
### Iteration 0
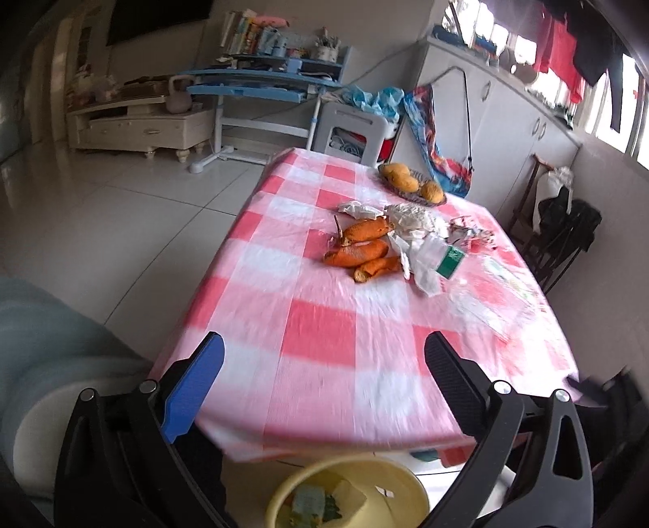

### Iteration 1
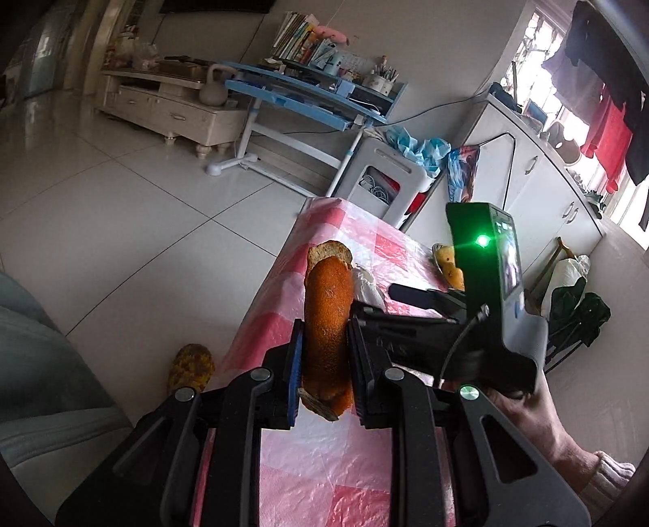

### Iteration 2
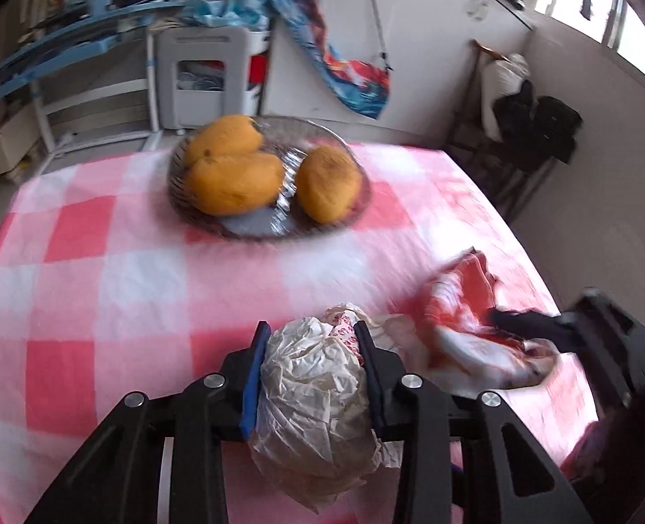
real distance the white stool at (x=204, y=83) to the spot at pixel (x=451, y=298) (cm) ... 102.9
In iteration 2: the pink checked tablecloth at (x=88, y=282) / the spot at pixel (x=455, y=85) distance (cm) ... 143.2
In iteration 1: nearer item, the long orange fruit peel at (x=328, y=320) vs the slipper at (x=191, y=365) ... long orange fruit peel
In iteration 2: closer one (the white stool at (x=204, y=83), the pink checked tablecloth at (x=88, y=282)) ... pink checked tablecloth
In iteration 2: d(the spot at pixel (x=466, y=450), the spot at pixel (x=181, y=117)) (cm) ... 114.1
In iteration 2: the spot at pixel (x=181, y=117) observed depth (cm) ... 83.3
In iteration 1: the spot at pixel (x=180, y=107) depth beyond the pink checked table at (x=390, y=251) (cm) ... 69.4
